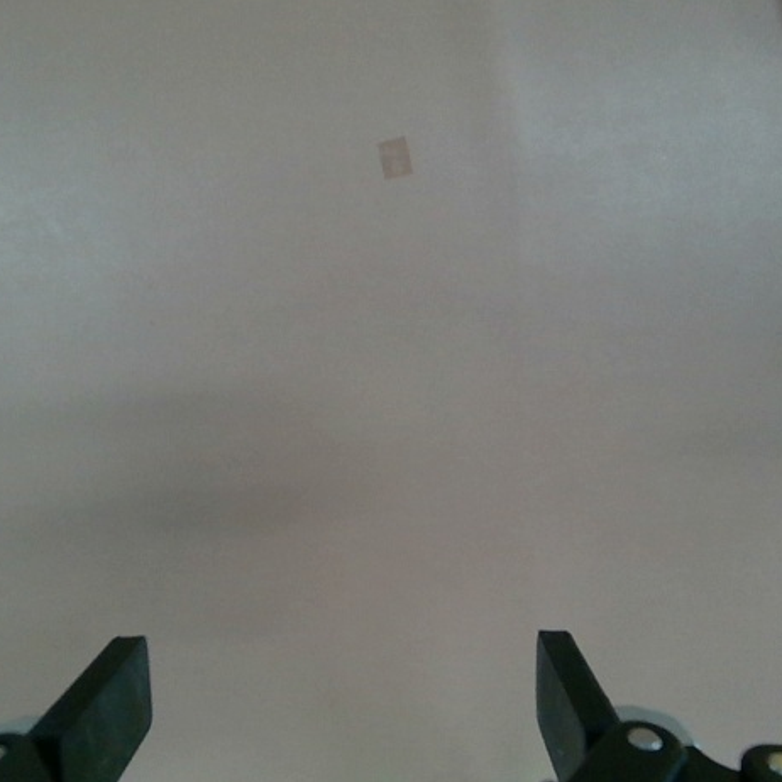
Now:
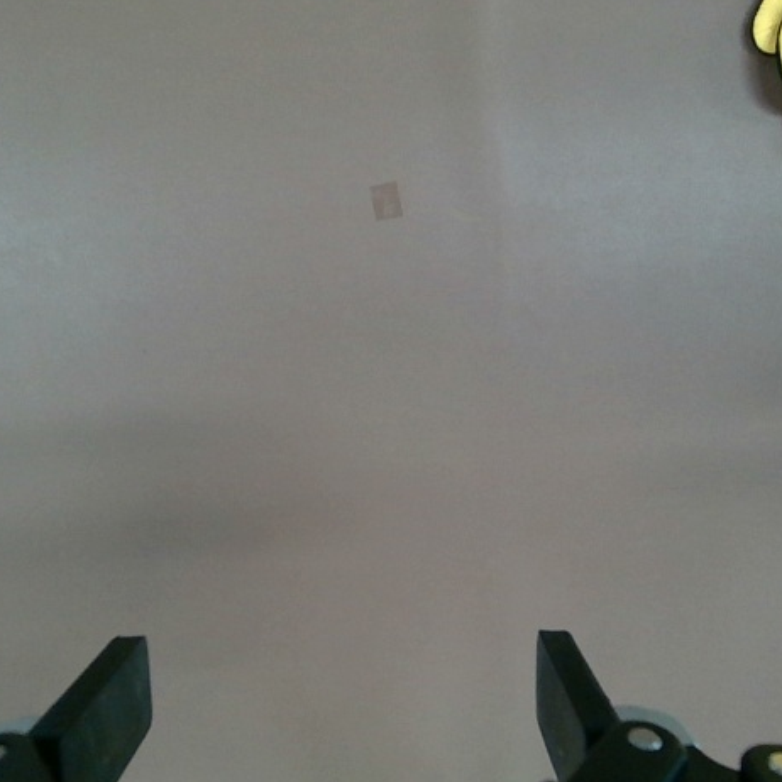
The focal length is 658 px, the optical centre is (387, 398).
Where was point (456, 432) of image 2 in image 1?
[473, 398]
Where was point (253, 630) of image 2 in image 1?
[271, 603]
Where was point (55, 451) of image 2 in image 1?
[65, 427]
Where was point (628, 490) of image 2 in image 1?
[654, 454]
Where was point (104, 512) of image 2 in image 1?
[117, 487]
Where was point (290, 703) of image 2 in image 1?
[311, 674]
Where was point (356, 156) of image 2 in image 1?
[362, 111]
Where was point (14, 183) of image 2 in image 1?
[10, 153]
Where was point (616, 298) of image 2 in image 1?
[640, 253]
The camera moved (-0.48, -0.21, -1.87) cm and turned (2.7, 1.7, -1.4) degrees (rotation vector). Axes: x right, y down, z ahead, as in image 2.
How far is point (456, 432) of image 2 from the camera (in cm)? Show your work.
Match in image 1: (473, 398)
Lens distortion: small
Corrected for the turn = (473, 398) rotated by (-2.7, -1.7, 1.4) degrees = (453, 431)
Shift in x = 453 - 456 = -3 px, too small to triangulate
Depth ≈ 58.9 cm
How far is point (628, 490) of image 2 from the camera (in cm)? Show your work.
Match in image 1: (654, 454)
Lens distortion: small
Corrected for the turn = (654, 454) rotated by (-2.7, -1.7, 1.4) degrees = (631, 491)
Shift in x = 631 - 628 = 3 px, too small to triangulate
Depth ≈ 59.7 cm
